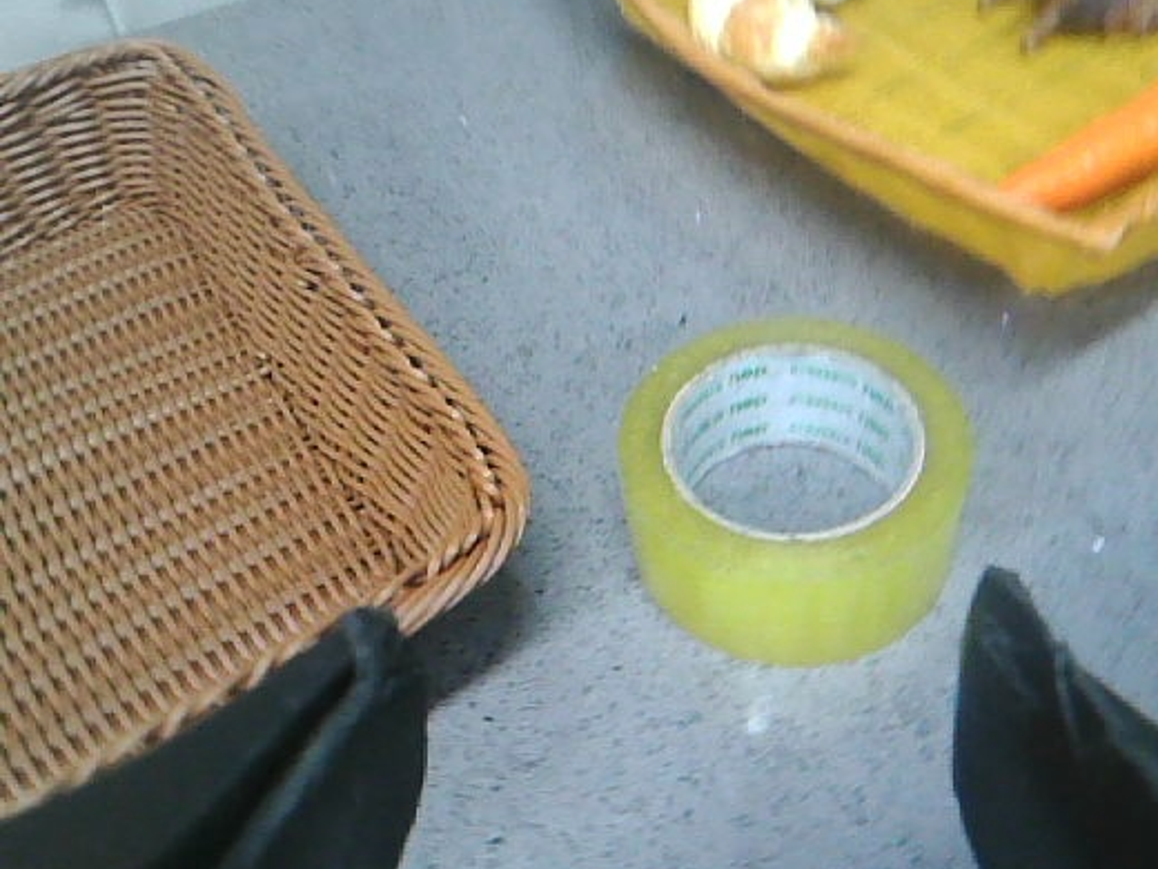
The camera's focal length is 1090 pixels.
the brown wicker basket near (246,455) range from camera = 0.388 meters
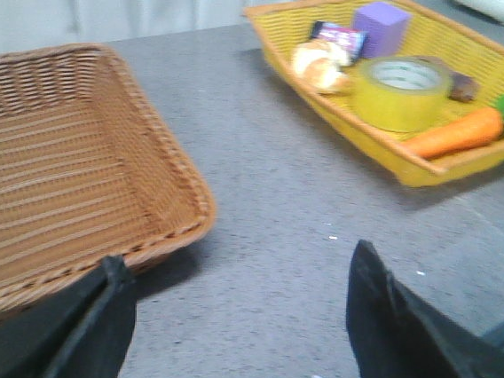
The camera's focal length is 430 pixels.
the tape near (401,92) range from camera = 0.501 meters
